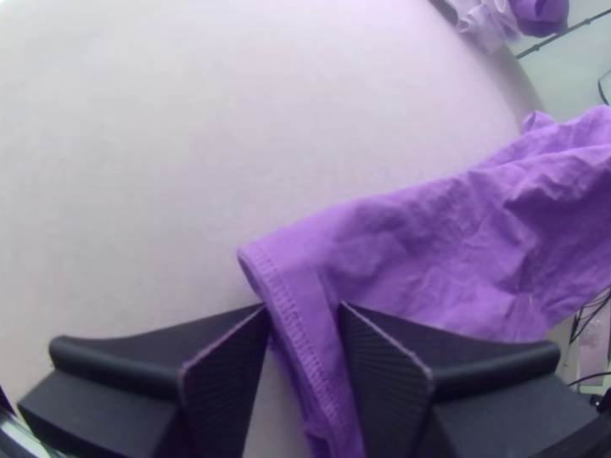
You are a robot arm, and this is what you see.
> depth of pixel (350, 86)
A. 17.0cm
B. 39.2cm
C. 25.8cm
A. 17.0cm
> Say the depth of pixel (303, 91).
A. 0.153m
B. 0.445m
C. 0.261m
A. 0.153m
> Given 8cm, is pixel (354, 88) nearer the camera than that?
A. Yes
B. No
B. No
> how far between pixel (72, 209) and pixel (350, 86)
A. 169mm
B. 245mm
A. 169mm
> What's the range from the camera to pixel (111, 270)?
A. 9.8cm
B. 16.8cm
A. 9.8cm
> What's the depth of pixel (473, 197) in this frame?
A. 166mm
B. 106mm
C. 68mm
A. 166mm
